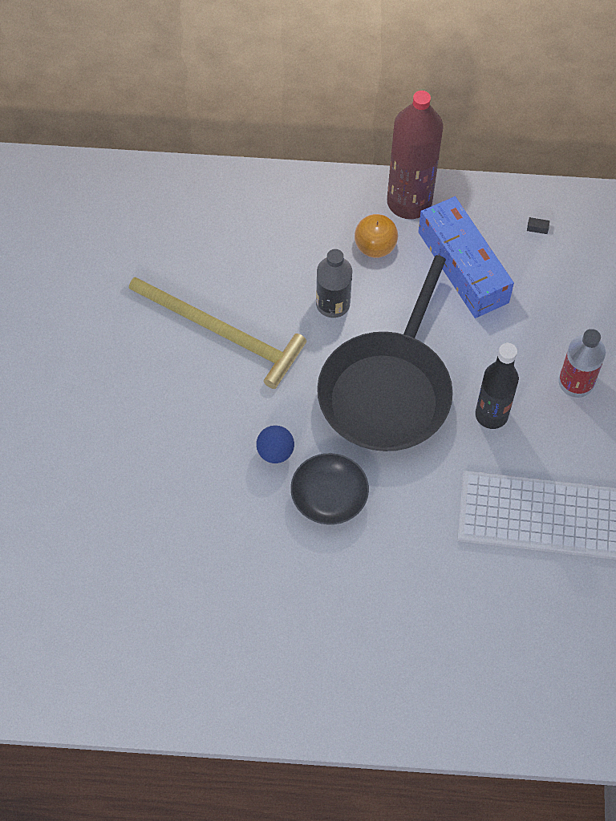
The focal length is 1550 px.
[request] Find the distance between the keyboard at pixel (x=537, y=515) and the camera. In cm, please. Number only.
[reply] 266
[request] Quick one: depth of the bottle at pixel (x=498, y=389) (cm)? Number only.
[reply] 263
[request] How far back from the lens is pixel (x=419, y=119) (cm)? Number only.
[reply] 272
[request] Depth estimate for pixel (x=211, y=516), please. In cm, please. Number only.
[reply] 267
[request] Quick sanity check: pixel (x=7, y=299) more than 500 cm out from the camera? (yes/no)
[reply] no
